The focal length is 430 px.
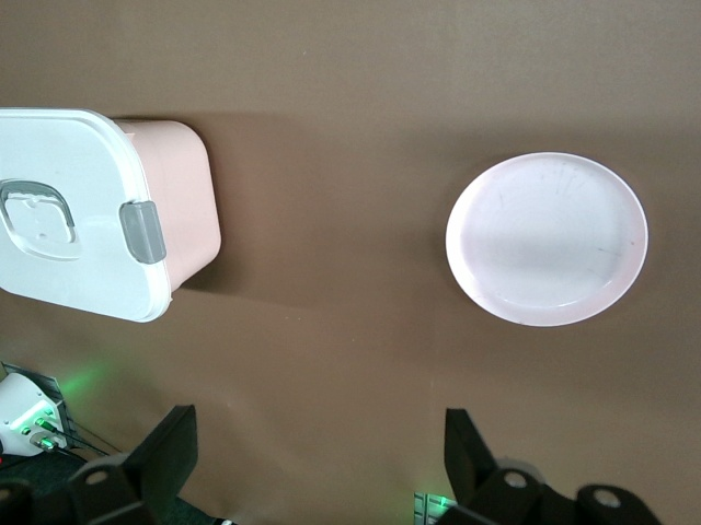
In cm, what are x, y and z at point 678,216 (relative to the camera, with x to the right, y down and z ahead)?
(29.6, -4.4, 38.2)

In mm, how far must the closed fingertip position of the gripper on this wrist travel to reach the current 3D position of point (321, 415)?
531

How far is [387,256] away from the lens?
51.0cm

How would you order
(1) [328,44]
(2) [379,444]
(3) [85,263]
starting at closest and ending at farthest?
(1) [328,44] → (3) [85,263] → (2) [379,444]

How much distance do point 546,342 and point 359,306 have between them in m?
0.23

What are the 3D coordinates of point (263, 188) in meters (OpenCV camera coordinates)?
(-0.114, -0.096, 0.539)

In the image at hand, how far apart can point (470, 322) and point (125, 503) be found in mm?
449

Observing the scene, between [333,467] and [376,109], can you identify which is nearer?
[376,109]

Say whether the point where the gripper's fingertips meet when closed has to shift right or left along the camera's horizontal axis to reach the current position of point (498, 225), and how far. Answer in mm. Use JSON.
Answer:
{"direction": "right", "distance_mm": 163}

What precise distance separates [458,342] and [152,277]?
36.1 centimetres

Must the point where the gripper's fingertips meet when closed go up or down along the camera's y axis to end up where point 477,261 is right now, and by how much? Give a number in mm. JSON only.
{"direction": "up", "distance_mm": 63}

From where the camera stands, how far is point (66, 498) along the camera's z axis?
0.10 meters

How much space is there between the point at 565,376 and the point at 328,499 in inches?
18.98

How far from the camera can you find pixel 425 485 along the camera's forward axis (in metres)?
0.64

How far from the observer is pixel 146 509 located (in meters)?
0.10

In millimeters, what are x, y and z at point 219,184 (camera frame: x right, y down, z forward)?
(-177, -107, 561)

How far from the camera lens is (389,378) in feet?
1.92

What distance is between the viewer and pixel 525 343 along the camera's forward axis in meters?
0.49

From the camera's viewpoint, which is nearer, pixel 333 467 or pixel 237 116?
pixel 237 116

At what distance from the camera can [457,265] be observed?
0.47 metres

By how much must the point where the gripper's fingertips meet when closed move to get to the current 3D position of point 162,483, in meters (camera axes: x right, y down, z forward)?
(-0.046, 0.005, -0.040)

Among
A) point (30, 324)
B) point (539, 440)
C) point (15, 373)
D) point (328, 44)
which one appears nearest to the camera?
point (328, 44)

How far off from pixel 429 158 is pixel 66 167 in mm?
377

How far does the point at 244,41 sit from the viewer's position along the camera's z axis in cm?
47.0

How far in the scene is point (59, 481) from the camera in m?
1.05

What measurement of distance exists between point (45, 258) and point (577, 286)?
2.008ft

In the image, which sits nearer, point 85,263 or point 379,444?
point 85,263
